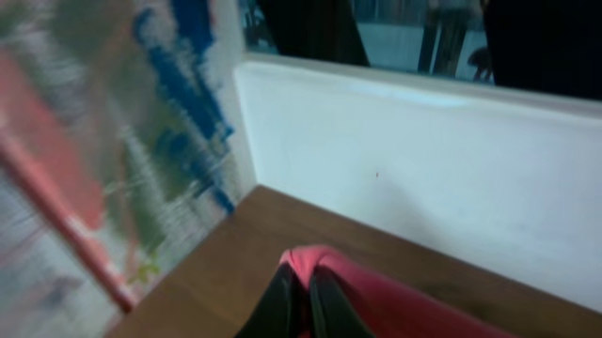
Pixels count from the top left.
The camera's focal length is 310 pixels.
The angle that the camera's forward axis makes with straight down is 52°.
